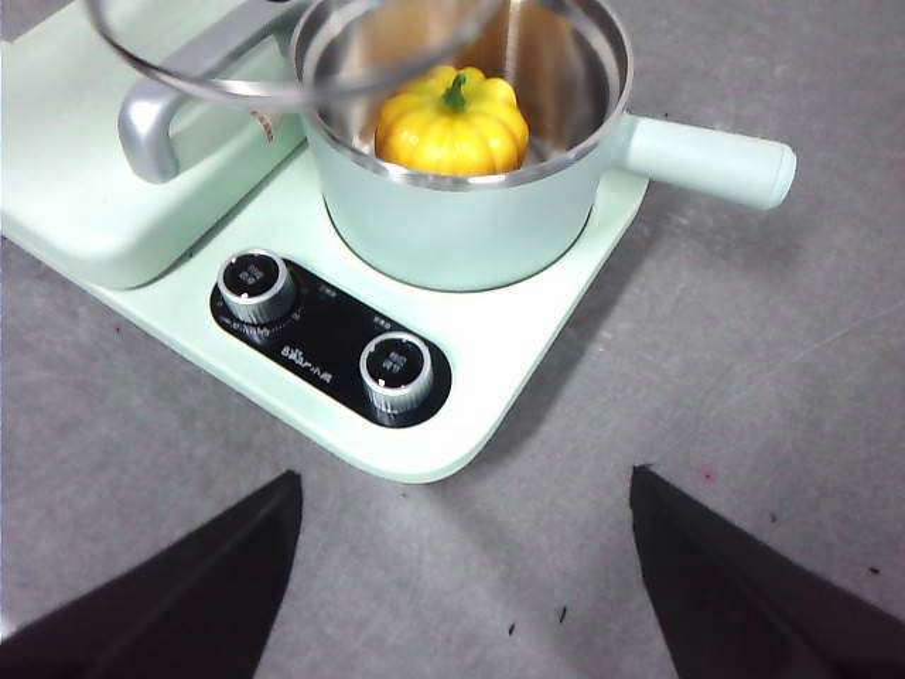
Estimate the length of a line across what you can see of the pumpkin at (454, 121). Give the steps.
Physical size ≈ 7.7 cm
Edges: (379, 116), (528, 126)
Size in pixels = √((528 − 379)² + (126 − 116)²) = 149 px
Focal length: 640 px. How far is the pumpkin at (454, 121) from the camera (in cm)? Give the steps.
Distance = focal length × physical size ÷ size in pixels = 640 × 7.7 ÷ 149 = 33.1 cm
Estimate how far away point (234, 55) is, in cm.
31.9
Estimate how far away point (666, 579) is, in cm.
10.3
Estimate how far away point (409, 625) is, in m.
0.307
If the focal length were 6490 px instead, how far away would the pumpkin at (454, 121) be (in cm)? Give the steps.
Distance = focal length × physical size ÷ size in pixels = 6490 × 7.7 ÷ 149 = 335.4 cm
